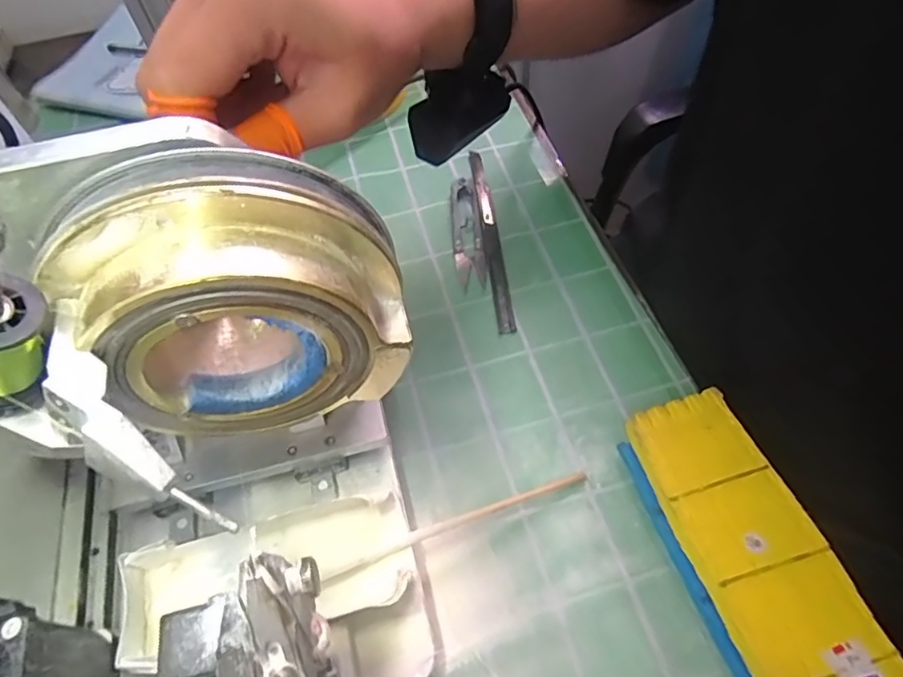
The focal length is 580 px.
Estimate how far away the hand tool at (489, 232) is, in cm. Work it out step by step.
Edge pixels: (474, 152), (508, 333)
Real size across the line of sight: about 13.3 cm
Apparent size = sqrt((508 - 474)^2 + (333 - 152)^2) = 184 px
Depth = focal length * real size / apparent size = 580 * 13.3 / 184 = 41.9 cm
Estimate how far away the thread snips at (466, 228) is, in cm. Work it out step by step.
Edge pixels: (464, 177), (481, 287)
Real size across the line of sight: about 8.1 cm
Apparent size = sqrt((481 - 464)^2 + (287 - 177)^2) = 111 px
Depth = focal length * real size / apparent size = 580 * 8.1 / 111 = 42.3 cm
